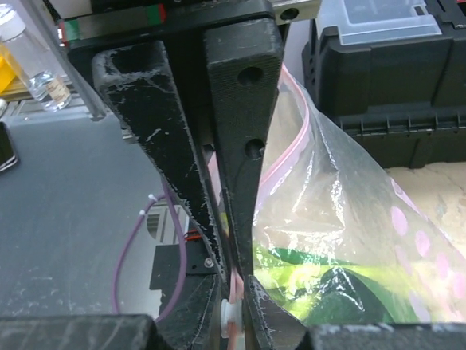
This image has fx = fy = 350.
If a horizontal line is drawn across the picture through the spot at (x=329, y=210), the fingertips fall below it.
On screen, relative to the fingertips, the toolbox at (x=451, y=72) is higher.
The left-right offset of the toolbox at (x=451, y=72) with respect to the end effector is 23.9 centimeters to the right.
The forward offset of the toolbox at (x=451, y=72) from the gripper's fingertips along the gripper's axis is 27.9 centimeters.
